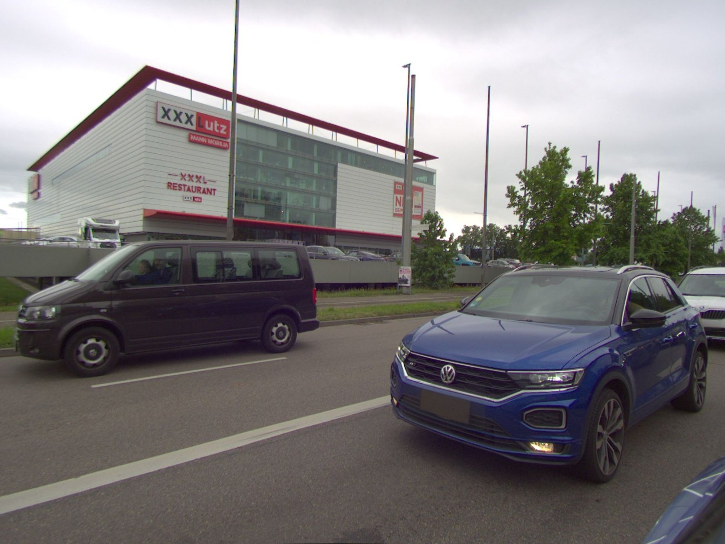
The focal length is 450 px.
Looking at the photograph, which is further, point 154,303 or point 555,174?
point 555,174

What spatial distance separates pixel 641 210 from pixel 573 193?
54.1 ft

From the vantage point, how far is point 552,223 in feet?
108

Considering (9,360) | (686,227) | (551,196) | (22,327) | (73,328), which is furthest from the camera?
(686,227)

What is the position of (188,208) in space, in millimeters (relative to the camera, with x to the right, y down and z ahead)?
(-28617, -9943, 72234)

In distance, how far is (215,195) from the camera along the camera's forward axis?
75.6 m

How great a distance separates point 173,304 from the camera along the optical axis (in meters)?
6.74

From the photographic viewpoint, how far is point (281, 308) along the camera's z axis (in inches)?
325

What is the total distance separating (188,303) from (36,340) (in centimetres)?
200

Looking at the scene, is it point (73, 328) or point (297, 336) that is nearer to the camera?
point (73, 328)

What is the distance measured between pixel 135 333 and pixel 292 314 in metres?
2.78

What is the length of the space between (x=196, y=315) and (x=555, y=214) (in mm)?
31487

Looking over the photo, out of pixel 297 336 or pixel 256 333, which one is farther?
pixel 297 336

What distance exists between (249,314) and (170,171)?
7059cm

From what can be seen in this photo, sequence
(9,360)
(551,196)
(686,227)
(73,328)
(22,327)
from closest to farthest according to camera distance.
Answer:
(22,327)
(73,328)
(9,360)
(551,196)
(686,227)

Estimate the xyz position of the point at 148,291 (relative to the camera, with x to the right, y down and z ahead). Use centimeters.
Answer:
(-319, 28, 653)

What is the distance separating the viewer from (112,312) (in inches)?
245

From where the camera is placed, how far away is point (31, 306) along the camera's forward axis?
5.87 metres

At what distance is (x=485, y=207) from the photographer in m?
26.0

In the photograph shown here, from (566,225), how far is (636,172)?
17852 millimetres

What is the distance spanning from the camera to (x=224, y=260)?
788 centimetres

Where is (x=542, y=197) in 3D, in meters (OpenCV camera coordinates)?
(13.16, -5.24, 33.90)

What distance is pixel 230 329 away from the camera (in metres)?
7.36
